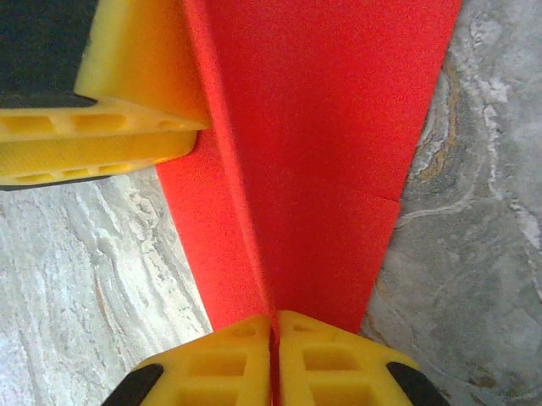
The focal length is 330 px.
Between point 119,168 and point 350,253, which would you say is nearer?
point 350,253

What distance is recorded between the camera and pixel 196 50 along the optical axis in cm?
7.8

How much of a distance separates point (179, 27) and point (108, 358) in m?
0.124

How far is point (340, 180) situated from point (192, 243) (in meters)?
0.055

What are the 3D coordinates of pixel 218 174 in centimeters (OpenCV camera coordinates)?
(-1.8, -1.0, 11.1)

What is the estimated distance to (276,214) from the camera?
9.8 centimetres

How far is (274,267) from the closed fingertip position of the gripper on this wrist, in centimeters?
1.7

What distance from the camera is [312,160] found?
0.095 m

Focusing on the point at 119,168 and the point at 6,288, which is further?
the point at 6,288

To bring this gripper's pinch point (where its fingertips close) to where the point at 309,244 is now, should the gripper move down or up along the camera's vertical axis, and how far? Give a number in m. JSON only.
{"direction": "up", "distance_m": 0.024}

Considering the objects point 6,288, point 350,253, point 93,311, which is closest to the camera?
point 350,253

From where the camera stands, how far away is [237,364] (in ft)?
0.231

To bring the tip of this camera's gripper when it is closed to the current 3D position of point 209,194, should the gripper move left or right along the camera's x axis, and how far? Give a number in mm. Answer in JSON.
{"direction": "left", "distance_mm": 22}

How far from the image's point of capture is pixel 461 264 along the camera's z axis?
3.15 inches

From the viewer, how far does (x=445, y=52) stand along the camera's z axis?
0.275 feet

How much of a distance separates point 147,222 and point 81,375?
7.2cm

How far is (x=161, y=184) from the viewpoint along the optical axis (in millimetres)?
121

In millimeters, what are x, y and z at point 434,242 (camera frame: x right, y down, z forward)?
(41, 10, 83)

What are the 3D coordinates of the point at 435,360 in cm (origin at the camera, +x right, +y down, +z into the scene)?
(4.0, 3.9, 8.1)

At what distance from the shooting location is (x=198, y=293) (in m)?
0.113

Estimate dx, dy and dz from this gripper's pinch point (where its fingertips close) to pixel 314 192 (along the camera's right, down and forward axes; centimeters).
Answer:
(1.1, -3.9, 0.2)

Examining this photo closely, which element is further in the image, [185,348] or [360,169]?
[360,169]

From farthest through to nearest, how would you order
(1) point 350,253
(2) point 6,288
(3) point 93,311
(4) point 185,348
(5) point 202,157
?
(2) point 6,288 → (3) point 93,311 → (5) point 202,157 → (1) point 350,253 → (4) point 185,348

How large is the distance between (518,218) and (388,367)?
0.154 ft

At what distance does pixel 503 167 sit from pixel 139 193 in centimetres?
11.8

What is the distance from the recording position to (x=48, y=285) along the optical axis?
149 mm
